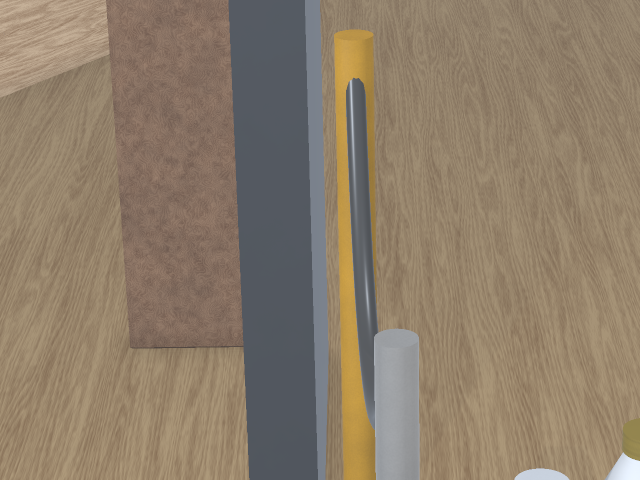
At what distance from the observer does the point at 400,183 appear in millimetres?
3779

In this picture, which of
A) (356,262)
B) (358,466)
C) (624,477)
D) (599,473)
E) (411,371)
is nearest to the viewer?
(411,371)

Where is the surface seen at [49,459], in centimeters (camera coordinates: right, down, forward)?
(-40.2, 32.6, 274.1)

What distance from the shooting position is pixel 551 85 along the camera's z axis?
14.311 feet

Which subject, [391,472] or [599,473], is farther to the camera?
[599,473]

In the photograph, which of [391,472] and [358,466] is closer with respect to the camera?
[391,472]

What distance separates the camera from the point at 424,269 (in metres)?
3.37

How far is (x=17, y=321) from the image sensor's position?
319.7 cm

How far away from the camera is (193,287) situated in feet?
9.96

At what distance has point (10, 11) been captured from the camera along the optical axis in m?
4.35

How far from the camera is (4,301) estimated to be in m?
3.28

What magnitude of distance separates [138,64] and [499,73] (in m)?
1.73

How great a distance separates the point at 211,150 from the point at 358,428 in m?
2.02

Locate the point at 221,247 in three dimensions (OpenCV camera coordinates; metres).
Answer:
(-0.161, 0.012, 3.009)

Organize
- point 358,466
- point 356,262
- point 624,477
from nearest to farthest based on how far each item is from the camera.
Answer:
point 356,262 → point 358,466 → point 624,477

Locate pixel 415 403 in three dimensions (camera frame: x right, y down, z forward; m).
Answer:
(0.035, 0.059, 0.669)

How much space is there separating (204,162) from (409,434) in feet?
7.55

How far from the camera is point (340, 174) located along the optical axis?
902mm

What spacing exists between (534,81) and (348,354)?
3.52m

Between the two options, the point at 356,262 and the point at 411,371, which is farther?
the point at 356,262

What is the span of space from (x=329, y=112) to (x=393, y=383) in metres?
3.57

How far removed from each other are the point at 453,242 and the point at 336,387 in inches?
24.93

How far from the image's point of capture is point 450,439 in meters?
2.77
